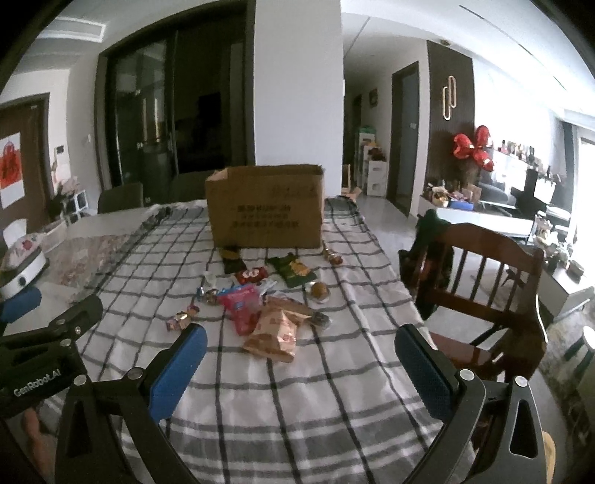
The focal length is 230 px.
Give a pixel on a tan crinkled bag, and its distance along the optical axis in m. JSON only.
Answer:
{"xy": [275, 331], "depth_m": 0.241}

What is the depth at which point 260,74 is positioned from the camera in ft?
3.743

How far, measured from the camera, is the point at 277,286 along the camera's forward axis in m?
0.360

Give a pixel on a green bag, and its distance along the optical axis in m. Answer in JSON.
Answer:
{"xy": [294, 272], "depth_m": 0.379}

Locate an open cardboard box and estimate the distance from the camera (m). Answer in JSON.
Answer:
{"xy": [266, 209], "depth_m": 0.425}

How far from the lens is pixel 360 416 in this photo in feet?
0.574

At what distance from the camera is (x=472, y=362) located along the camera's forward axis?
440 millimetres

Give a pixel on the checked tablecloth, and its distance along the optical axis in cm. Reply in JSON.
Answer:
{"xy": [298, 372], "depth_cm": 22.5}

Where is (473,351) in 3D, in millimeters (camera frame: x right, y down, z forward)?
(484, 266, 468)

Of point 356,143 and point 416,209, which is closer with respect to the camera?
point 416,209

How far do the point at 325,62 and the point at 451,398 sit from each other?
169.8 cm

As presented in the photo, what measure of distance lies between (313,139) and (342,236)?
1139 millimetres

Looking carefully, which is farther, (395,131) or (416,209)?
(395,131)

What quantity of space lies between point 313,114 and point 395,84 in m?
2.442

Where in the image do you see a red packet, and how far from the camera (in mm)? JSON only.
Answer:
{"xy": [251, 276], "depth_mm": 361}

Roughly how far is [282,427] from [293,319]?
12.4 centimetres

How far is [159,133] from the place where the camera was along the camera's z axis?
1.397 meters

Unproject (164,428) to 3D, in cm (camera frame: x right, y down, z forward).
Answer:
(-13.5, 17.0, 14.8)

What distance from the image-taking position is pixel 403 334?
0.094 m

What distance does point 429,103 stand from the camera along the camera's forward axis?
69.81 inches

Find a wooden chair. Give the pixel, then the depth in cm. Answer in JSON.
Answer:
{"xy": [468, 305], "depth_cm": 44.8}

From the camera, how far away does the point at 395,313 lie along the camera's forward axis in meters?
0.299

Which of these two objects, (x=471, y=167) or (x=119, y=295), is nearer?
(x=119, y=295)
